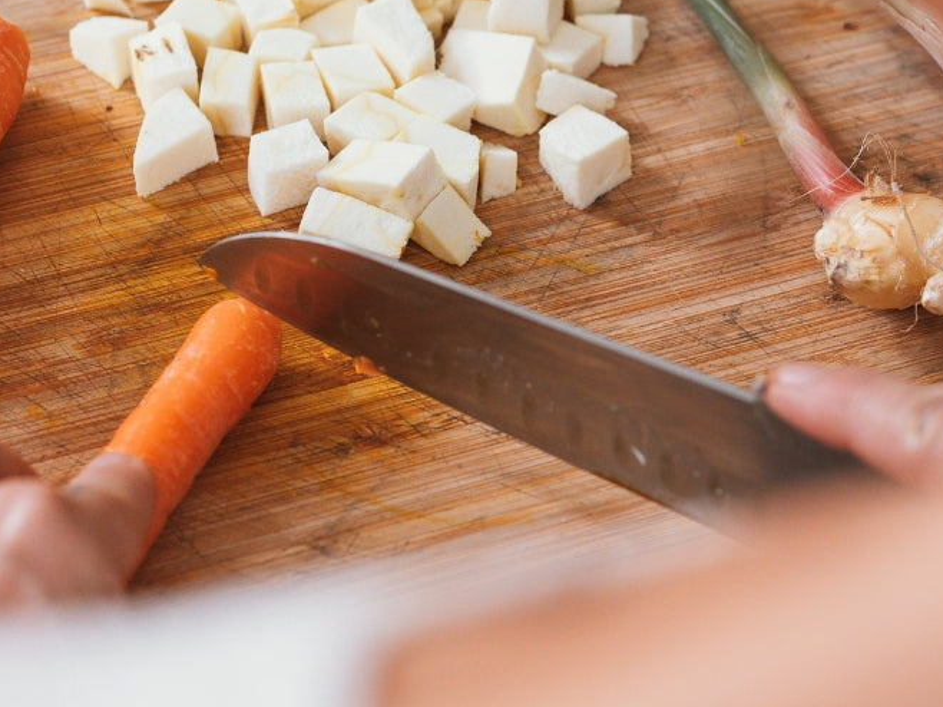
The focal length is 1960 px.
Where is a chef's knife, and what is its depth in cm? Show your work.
Location: (526, 375)
Opposite edges: (205, 251), (857, 466)
Span in the image = sqrt((857 - 205)^2 + (466 - 251)^2) = 687 px
True span: about 16.5 cm
Depth = focal length * true span / span in the image = 1960 * 16.5 / 687 = 47.1 cm
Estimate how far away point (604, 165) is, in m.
0.548
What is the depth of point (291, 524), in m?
0.477
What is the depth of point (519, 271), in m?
0.537
